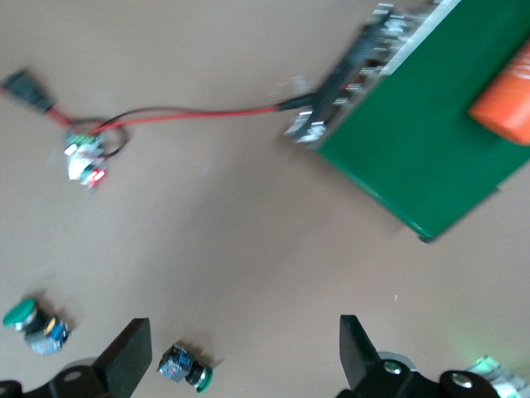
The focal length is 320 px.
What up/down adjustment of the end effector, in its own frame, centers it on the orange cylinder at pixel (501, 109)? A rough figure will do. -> It's 12 cm up.
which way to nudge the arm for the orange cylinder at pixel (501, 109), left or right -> Right.
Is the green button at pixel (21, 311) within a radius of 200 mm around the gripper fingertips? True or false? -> false
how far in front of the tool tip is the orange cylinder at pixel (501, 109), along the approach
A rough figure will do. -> About 8 cm along the axis.
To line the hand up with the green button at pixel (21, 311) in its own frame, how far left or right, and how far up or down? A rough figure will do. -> It's 31 cm left and 10 cm down.
